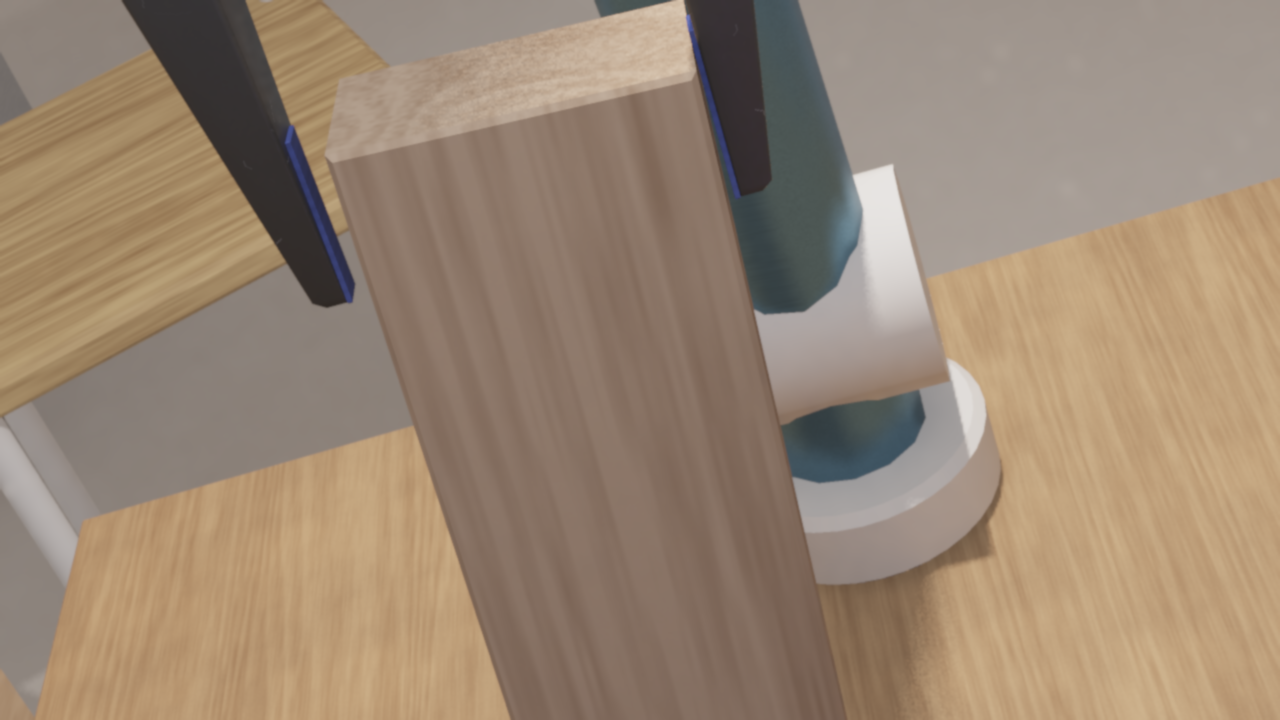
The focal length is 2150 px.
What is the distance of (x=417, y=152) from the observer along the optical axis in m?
0.315

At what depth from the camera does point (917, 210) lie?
2.173 m

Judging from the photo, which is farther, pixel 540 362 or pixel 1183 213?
pixel 1183 213

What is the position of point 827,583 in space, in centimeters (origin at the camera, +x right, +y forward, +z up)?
(7.0, 80.1, -8.3)

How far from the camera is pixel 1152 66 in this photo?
7.365ft

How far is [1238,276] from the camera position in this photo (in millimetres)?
873

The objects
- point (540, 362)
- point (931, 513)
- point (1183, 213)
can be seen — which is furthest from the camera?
point (1183, 213)

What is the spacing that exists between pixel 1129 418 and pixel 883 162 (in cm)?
145.3

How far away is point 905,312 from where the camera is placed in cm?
74.2

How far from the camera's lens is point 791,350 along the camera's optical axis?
750 mm

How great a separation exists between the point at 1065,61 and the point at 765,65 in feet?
5.560

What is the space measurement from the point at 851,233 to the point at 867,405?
0.072 meters

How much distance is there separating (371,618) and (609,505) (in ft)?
1.782

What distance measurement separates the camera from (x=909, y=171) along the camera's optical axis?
2.232m

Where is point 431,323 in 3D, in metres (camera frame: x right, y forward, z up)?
(-0.032, 0.329, 0.006)

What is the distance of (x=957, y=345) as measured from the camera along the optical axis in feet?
2.935

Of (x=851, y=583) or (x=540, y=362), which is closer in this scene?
(x=540, y=362)

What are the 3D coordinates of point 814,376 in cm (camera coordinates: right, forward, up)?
(6.1, 75.5, -0.6)

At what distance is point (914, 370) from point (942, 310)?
0.164 m

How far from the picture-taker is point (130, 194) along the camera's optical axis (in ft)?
5.594

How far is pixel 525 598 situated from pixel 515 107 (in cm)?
8.7

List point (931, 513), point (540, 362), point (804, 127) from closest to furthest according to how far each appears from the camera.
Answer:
point (540, 362) < point (804, 127) < point (931, 513)

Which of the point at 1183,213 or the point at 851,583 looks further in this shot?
the point at 1183,213
